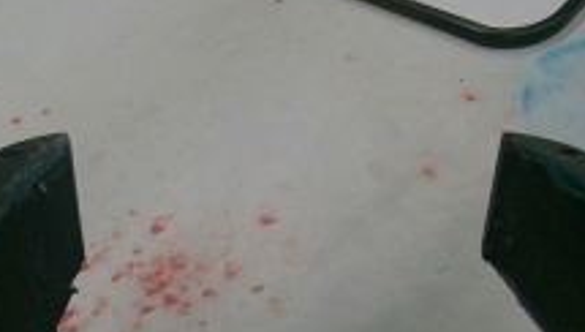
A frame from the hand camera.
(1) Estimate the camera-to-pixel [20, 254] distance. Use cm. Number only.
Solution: 8.3
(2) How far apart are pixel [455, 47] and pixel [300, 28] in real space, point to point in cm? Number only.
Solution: 5.3
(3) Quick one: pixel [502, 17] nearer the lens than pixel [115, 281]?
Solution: no
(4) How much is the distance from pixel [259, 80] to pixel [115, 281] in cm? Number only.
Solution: 8.1
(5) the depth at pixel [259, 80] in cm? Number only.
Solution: 19.9
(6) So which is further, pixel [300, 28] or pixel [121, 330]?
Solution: pixel [300, 28]
